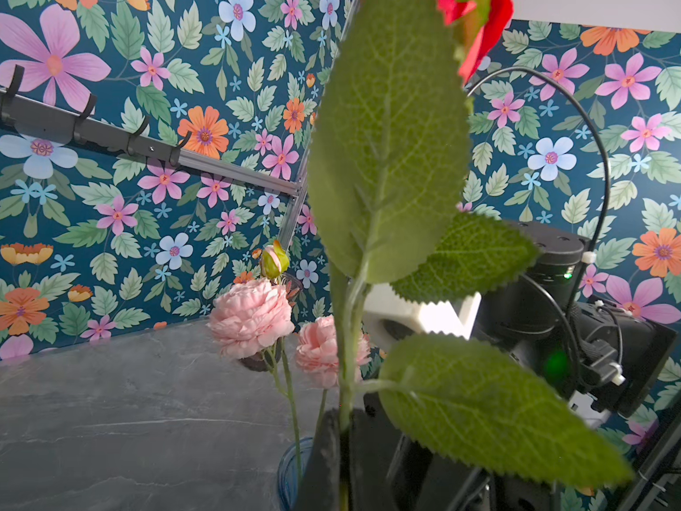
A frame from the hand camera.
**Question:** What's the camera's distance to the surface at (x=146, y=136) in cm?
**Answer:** 55.2 centimeters

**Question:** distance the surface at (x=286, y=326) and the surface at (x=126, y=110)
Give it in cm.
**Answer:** 51.9 centimeters

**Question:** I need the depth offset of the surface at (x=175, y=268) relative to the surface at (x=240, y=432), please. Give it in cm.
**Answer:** 18.7 centimeters

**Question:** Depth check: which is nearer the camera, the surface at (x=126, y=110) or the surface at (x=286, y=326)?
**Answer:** the surface at (x=286, y=326)

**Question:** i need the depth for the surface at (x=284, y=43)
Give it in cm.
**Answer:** 72.6 centimeters

